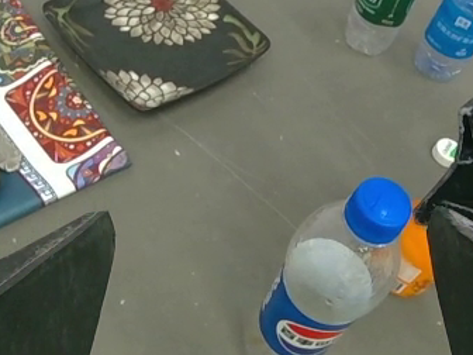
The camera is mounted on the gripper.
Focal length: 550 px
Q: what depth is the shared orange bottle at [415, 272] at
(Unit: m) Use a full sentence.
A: Looking through the camera, the shared orange bottle at [415, 272] is about 0.463 meters away.
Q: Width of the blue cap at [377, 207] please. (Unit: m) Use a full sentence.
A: The span of the blue cap at [377, 207] from edge to edge is 0.029 meters.
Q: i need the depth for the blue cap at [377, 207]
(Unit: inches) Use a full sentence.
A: The blue cap at [377, 207] is at a depth of 10.4 inches.
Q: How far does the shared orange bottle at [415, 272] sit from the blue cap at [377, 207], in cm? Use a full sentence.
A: The Euclidean distance from the blue cap at [377, 207] to the shared orange bottle at [415, 272] measures 22.3 centimeters.
